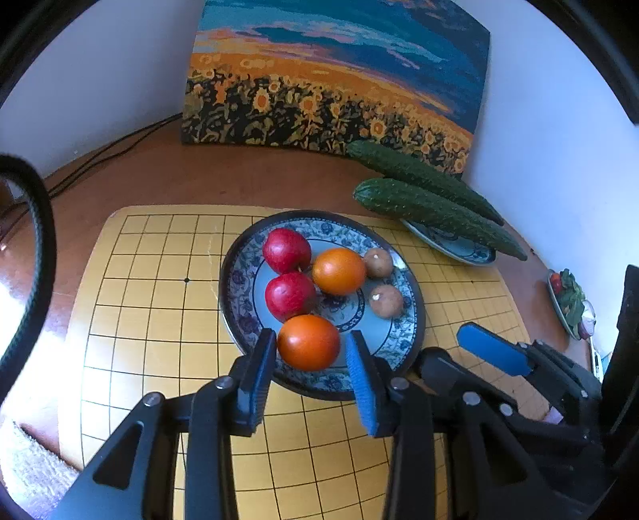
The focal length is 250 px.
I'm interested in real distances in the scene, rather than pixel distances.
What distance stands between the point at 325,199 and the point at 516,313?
0.286 m

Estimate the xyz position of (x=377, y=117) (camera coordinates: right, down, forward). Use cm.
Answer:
(10.2, -22.8, 30.1)

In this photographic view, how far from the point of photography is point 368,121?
0.303 m

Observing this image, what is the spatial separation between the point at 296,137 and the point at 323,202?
0.124 m

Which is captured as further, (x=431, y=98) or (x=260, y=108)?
(x=431, y=98)

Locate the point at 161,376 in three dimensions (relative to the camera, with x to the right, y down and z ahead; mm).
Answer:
(-86, 61, 114)

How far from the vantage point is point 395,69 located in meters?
0.254

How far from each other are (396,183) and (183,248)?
185 millimetres

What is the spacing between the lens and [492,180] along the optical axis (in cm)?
40.4

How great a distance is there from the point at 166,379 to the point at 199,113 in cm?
30.2

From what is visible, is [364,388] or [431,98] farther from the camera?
[431,98]

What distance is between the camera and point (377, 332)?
0.536 feet

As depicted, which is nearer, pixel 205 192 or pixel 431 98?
pixel 205 192

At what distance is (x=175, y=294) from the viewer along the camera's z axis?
0.481 ft

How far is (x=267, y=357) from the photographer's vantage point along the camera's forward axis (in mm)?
96

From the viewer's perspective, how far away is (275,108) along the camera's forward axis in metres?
0.266

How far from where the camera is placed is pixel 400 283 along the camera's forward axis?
190 millimetres

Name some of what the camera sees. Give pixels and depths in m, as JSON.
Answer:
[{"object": "patterned plate", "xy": [239, 288], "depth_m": 0.153}, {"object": "orange tomato", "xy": [308, 341], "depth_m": 0.113}]
